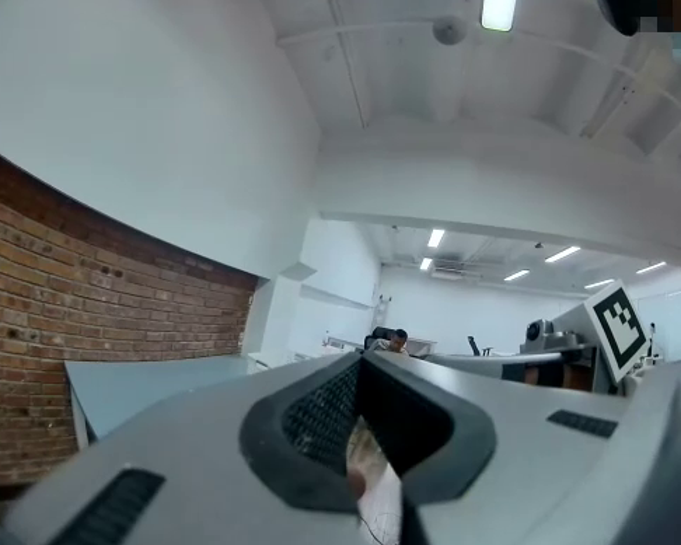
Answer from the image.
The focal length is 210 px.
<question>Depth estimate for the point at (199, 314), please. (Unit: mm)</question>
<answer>1297 mm</answer>
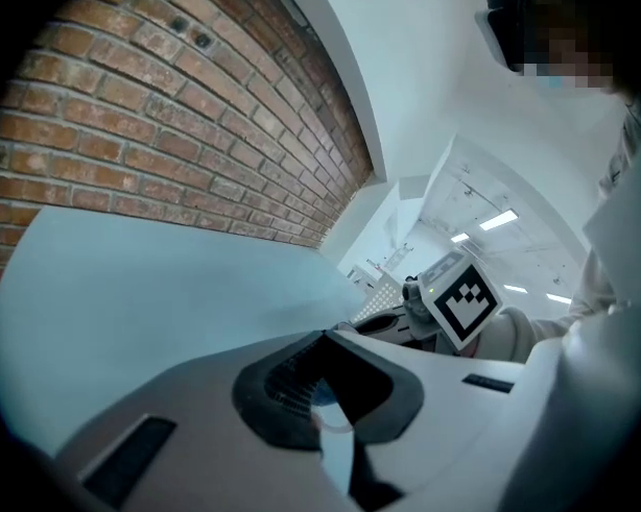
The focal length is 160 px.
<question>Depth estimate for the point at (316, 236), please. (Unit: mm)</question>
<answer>1046 mm</answer>
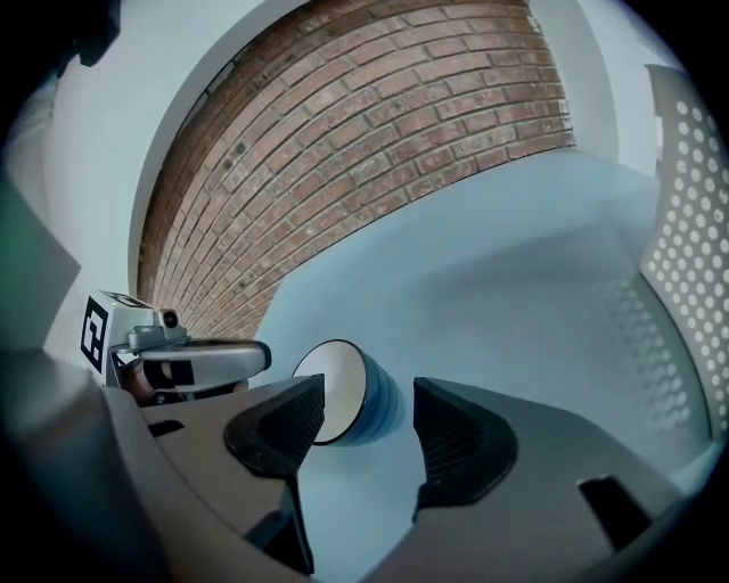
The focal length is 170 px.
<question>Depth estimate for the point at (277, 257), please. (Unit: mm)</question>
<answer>635 mm</answer>
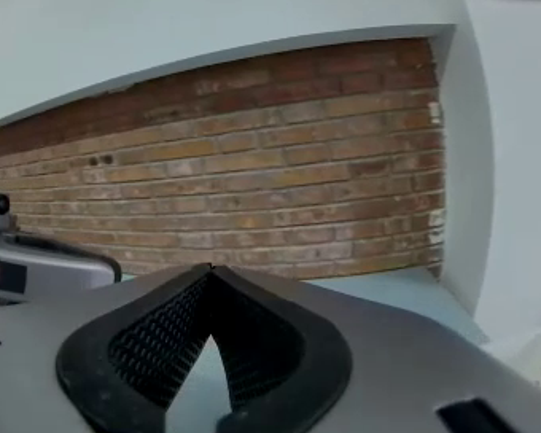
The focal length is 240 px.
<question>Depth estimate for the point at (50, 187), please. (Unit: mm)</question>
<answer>740 mm</answer>
